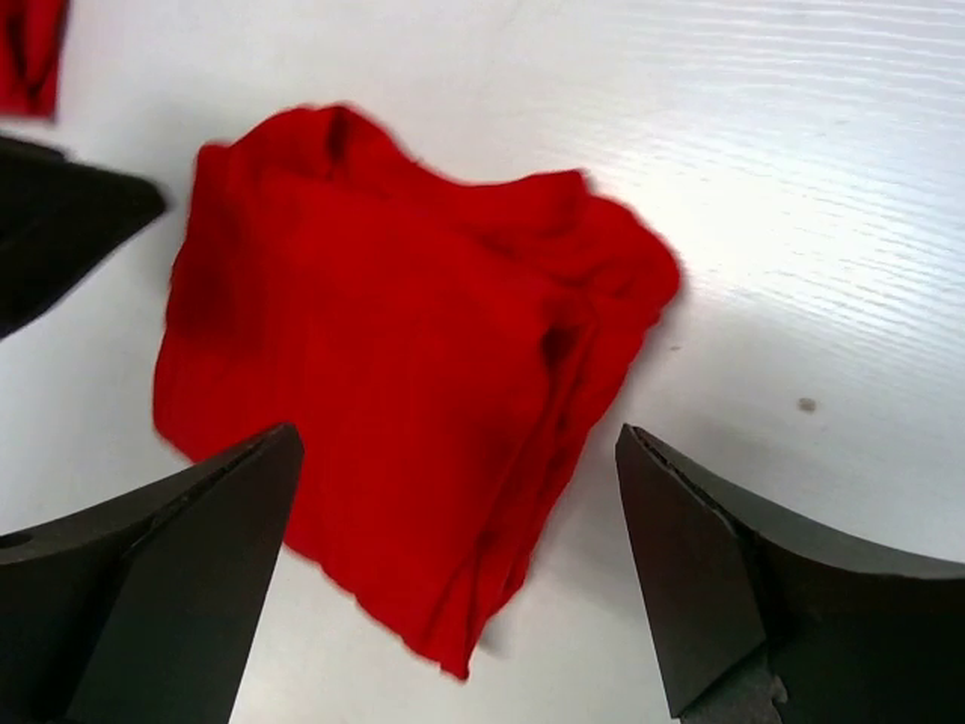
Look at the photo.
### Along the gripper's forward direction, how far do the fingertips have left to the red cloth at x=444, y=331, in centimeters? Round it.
Around 10 cm to go.

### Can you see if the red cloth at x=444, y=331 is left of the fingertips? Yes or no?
yes

